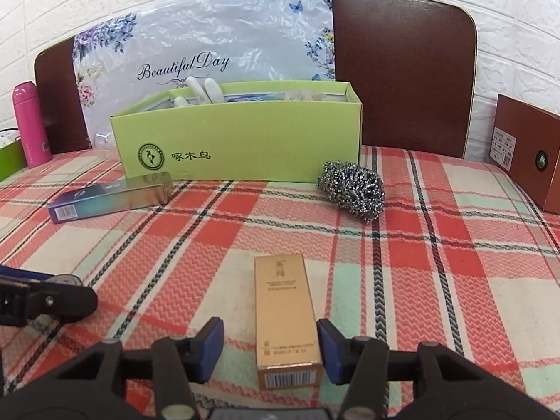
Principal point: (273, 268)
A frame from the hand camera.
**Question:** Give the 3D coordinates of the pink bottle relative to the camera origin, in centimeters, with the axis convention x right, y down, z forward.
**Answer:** [-50.6, -26.5, 47.3]

